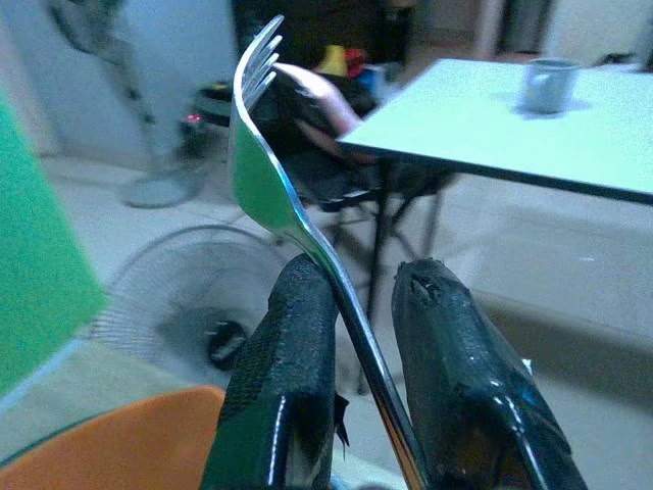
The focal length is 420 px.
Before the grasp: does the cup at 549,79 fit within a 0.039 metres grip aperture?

No.

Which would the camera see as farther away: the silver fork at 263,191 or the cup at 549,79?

cup

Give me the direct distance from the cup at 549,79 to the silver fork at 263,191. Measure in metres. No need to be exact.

0.77

